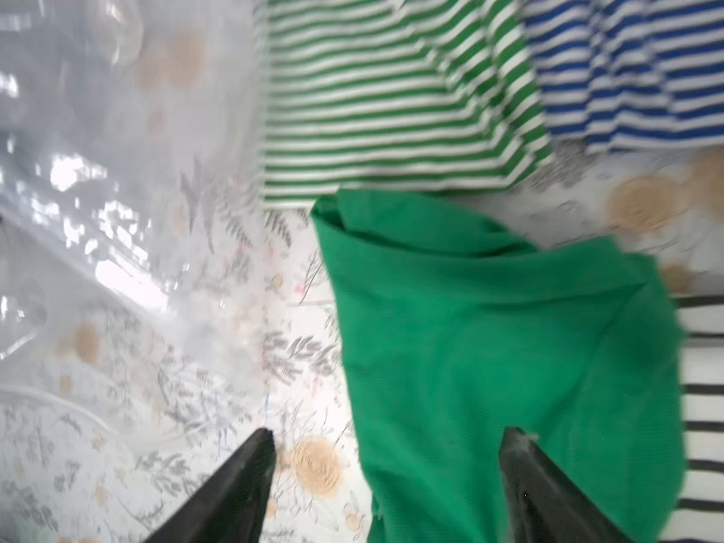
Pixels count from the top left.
Input: find the forward offset of the green garment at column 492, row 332 from the fingertips along the tool axis
Measure in centimeters. Format: JSON
Output: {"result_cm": 6.7}
Input: Does the green garment lie left or right of the jaws? Format: JSON
Output: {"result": "right"}
